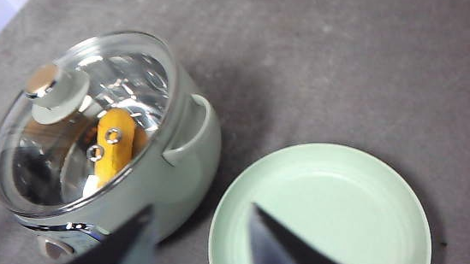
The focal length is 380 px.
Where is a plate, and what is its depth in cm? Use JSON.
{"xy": [339, 197], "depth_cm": 38.7}
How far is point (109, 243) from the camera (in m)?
0.098
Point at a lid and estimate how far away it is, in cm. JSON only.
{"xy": [85, 119], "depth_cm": 48.7}
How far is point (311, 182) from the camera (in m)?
0.408
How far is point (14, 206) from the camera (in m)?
0.380
